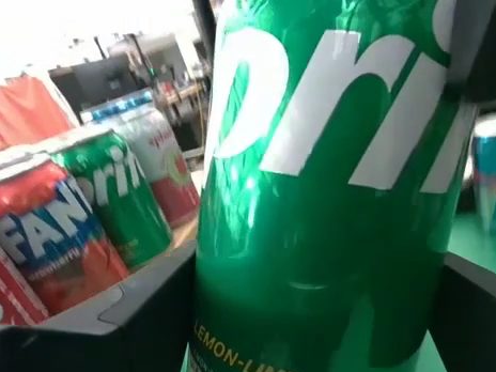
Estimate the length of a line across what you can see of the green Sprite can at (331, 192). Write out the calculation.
Real span ≈ 5.5 cm
Edge pixels: (205, 182), (456, 203)
Span in the image = √((456 - 205)² + (203 - 182)²) = 252 px
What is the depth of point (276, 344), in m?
0.073
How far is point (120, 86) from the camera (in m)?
3.625
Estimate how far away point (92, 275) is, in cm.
23.3
